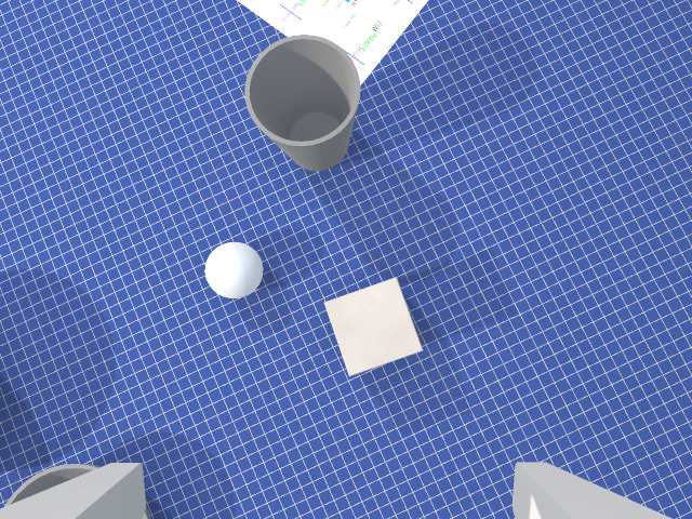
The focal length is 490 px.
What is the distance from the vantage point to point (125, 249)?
397 millimetres

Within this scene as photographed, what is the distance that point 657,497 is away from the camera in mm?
359

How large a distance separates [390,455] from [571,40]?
361 mm

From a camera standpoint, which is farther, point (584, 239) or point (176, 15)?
point (176, 15)

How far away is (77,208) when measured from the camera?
40.2cm

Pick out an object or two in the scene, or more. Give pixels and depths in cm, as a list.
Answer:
- block [373,327]: 32.9 cm
- ball [234,269]: 34.8 cm
- cup [305,98]: 37.6 cm

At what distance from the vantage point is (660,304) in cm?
37.3

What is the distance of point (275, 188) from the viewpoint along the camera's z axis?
15.61 inches

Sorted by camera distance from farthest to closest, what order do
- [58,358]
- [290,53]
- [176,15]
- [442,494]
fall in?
[176,15] → [58,358] → [442,494] → [290,53]

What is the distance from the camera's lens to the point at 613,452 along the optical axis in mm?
364

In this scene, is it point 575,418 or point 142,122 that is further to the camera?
point 142,122

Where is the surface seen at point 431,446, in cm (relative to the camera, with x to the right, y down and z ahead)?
(6.5, 14.2, 37.0)

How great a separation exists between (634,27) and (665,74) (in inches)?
1.80

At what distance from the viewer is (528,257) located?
0.381 meters

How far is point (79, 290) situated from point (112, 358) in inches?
2.45

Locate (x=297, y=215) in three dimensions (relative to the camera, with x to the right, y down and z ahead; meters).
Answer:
(-0.039, -0.035, 0.393)

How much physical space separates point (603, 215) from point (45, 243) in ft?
1.474

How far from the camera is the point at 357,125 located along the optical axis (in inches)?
15.69
